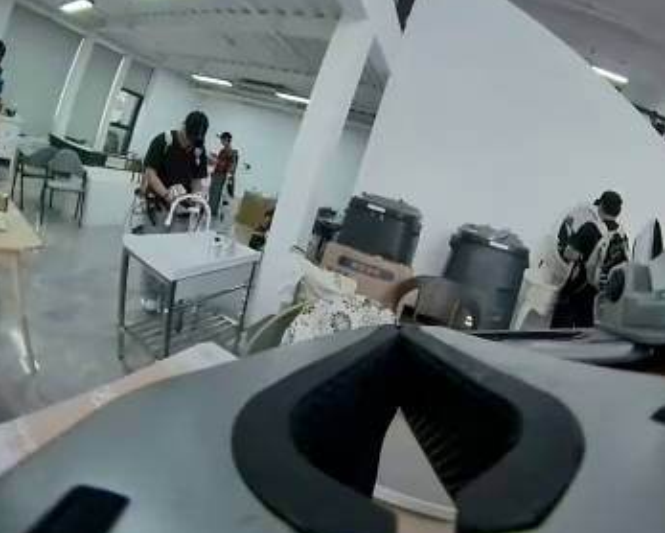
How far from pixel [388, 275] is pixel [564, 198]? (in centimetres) Approximately 186.1cm.
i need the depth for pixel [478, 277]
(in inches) Approximately 69.5in.
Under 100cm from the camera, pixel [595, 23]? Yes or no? No.
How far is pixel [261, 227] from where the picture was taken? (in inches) Approximately 195.1in.
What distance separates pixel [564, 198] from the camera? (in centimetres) Approximately 206.2cm.
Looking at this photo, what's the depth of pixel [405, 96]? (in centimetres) Approximately 238.9cm.
